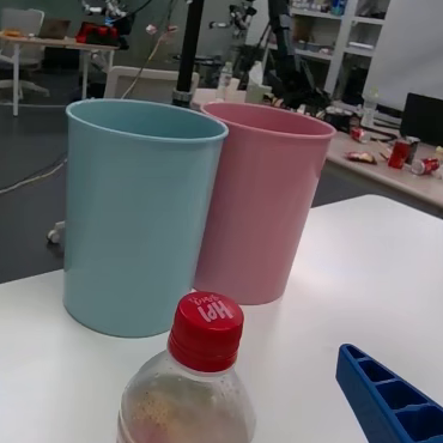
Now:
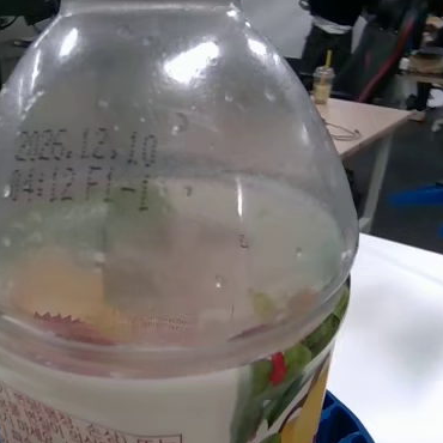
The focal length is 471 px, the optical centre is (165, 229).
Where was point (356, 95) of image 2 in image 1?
out of view
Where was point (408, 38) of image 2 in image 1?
out of view
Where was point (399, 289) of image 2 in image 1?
out of view
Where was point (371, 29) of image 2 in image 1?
out of view
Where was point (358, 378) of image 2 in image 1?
out of view
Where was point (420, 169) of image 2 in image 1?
out of view
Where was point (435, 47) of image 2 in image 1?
out of view
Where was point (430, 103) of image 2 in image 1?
out of view
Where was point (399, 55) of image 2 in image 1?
out of view
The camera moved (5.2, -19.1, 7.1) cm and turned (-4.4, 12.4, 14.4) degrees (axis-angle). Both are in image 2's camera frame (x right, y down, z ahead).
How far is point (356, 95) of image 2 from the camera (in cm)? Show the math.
Match in image 1: out of view, so can't triangulate
Depth by eye ~ 277.5 cm
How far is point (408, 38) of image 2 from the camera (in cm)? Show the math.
Match in image 1: out of view, so can't triangulate
Depth by eye ~ 254.3 cm
